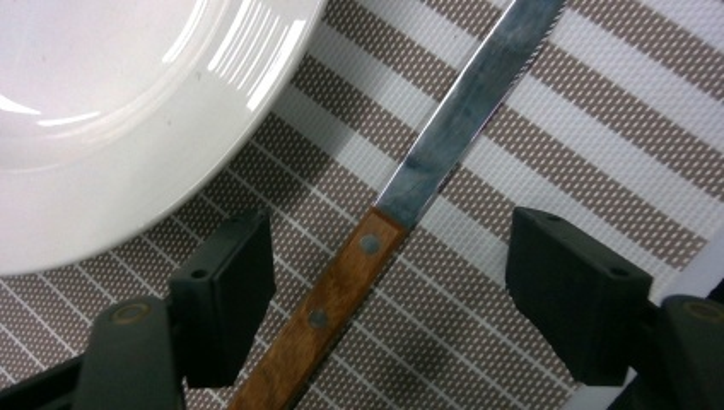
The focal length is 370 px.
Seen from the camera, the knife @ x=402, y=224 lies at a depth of 5 inches.
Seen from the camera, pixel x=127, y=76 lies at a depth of 5 inches.
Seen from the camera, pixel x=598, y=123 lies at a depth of 4 inches.
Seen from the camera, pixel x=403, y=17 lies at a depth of 5 inches.
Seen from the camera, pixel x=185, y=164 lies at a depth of 4 inches.
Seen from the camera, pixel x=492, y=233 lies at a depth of 5 inches.
